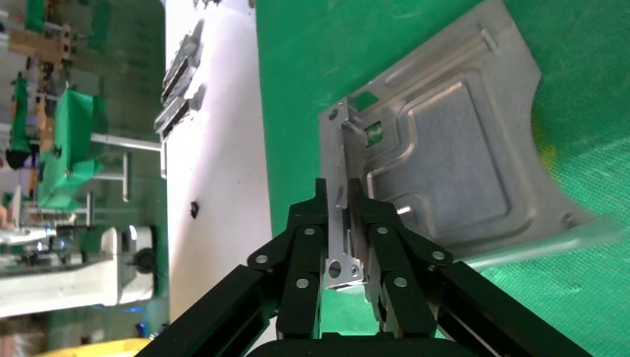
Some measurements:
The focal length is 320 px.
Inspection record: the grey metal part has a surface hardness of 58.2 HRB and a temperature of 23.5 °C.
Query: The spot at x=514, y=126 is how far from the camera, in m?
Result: Approx. 0.149 meters
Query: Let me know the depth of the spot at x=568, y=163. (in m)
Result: Approx. 0.139 meters
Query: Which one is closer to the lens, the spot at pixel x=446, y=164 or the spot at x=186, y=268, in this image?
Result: The spot at pixel x=446, y=164
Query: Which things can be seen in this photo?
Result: Black gripper, grey metal part, green surface, white surface, small dark parts, workshop equipment
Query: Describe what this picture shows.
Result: A black two-fingered gripper is at the edge of a stamped grey metal part lying on a green surface, with a white surface and a cluttered workshop to the left.
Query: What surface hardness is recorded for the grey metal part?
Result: The grey metal part's recorded surface hardness is 58.2 HRB.
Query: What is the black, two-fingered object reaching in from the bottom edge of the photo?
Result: A robot gripper
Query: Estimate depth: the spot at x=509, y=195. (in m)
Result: Approx. 0.145 meters
